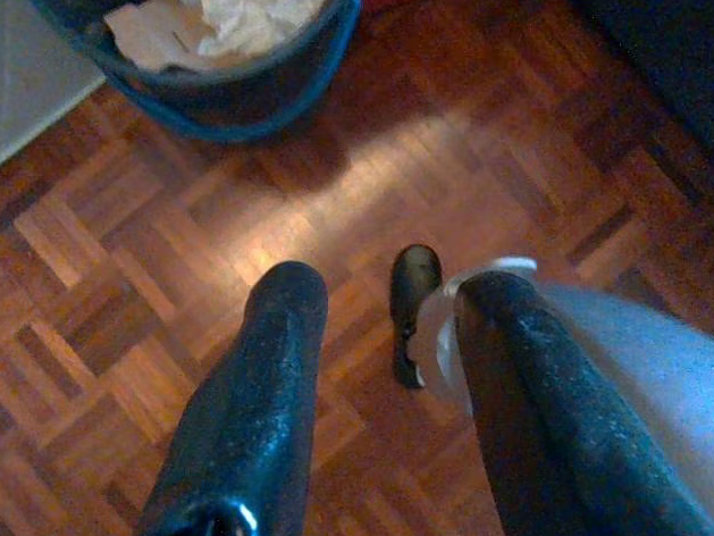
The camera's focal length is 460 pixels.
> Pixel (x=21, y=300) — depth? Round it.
64cm.
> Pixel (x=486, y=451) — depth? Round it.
8cm.
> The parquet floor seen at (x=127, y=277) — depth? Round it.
64cm.
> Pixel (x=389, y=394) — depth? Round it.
64cm.
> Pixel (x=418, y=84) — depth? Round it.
65cm.
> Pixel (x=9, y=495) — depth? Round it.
63cm.
